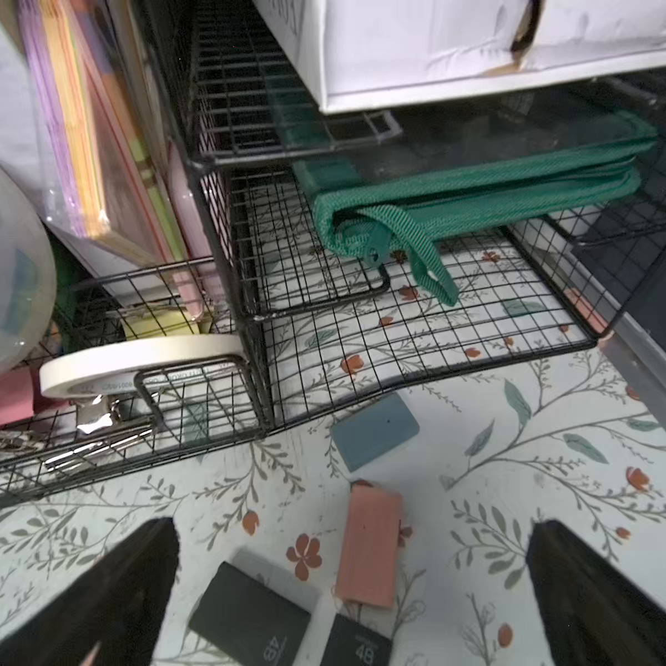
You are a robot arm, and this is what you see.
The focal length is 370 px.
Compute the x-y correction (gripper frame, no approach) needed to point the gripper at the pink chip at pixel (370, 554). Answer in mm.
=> The gripper should go 5 mm right and 70 mm down.
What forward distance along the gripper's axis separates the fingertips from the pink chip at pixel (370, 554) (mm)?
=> Something like 43 mm.
